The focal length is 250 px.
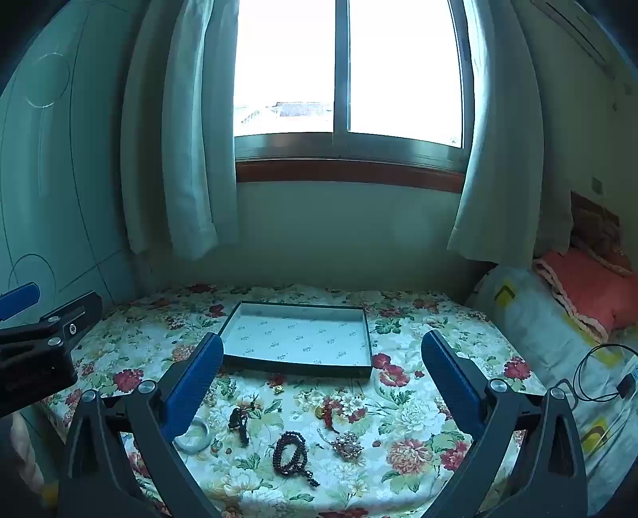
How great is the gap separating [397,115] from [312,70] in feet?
1.165

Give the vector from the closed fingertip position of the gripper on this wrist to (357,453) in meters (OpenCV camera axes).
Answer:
(0.052, 0.242, 0.156)

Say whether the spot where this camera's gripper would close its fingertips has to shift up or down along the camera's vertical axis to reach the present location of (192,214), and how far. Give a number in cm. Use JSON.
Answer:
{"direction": "up", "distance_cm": 17.6}

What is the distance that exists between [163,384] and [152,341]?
56.8 centimetres

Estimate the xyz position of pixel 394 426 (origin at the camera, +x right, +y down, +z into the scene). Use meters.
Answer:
(0.120, 0.263, 0.327)

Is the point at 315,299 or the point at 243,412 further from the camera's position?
the point at 315,299

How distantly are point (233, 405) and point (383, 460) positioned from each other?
267 millimetres

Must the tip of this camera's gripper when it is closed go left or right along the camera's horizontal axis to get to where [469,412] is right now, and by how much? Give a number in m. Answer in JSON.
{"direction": "right", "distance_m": 0.054}

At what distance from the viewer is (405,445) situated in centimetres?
29.0

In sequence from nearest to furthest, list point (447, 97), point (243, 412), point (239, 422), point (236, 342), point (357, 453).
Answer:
point (357, 453), point (239, 422), point (243, 412), point (236, 342), point (447, 97)

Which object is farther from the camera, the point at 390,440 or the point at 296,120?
the point at 296,120

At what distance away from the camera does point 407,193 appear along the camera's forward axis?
0.744 m

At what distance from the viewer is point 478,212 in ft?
1.910

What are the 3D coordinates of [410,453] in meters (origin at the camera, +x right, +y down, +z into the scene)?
(0.135, 0.285, 0.274)

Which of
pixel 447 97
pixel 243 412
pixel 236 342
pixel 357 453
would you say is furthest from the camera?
pixel 447 97

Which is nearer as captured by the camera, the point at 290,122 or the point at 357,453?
the point at 357,453

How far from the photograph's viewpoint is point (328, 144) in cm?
80.7

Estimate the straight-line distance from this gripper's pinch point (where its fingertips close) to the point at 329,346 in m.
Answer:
0.416

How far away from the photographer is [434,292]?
78.3 cm

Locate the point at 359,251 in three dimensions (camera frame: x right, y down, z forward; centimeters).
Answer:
(12.6, -5.2, 82.2)

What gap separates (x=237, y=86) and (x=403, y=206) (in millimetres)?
770

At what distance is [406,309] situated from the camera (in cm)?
69.5

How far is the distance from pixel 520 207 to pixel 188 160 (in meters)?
0.947

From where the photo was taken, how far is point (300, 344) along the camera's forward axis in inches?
20.69

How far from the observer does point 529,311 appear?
0.511 metres

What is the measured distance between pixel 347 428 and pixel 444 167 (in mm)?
879

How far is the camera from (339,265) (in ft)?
2.758
